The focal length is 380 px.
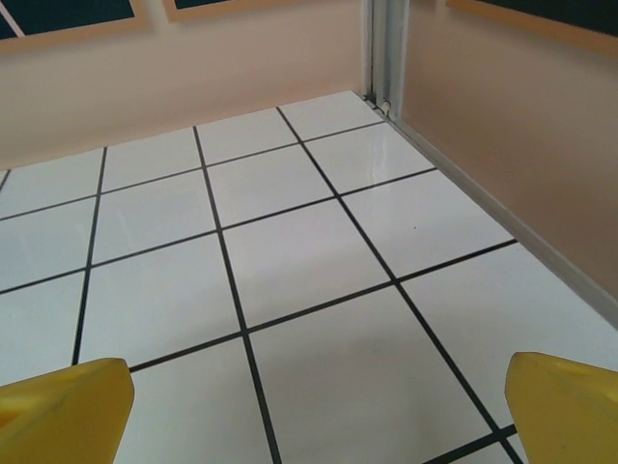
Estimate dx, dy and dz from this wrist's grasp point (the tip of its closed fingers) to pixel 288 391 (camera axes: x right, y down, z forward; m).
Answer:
(-0.013, 0.047, 0.106)

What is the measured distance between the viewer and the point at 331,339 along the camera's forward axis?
220mm

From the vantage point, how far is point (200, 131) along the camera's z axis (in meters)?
0.43

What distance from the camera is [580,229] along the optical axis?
0.920ft

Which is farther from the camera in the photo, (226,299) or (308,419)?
(226,299)

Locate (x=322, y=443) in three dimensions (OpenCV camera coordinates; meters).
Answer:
(0.006, 0.098, 0.179)

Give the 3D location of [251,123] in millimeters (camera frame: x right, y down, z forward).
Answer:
(-65, -129, 435)

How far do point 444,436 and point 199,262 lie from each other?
189mm

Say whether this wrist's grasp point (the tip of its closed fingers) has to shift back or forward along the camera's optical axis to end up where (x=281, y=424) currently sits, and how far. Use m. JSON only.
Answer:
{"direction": "forward", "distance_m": 0.094}

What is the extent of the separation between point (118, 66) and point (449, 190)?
36.3 centimetres

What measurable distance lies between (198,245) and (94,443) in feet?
0.72

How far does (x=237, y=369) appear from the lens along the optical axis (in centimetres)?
21.2

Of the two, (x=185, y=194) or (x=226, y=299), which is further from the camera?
(x=185, y=194)

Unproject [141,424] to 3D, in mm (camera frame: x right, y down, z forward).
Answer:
(-86, 96, 193)

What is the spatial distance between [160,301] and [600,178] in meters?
0.31

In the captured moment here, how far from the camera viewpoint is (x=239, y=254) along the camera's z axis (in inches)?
10.96

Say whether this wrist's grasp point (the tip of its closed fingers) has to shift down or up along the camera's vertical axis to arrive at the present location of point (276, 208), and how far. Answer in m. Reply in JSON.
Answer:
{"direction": "up", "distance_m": 0.057}

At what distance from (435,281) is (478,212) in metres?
0.08

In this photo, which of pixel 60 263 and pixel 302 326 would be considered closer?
pixel 302 326

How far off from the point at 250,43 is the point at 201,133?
118mm

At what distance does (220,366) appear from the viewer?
21.4 centimetres

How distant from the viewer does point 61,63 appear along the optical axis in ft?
1.27

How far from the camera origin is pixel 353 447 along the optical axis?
6.96 inches

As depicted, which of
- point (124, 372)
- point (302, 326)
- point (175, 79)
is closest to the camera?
point (124, 372)

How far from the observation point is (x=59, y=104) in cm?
40.8

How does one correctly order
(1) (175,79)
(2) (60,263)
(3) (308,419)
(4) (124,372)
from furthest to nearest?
(1) (175,79)
(2) (60,263)
(3) (308,419)
(4) (124,372)

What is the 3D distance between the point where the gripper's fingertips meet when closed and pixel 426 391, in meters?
0.12
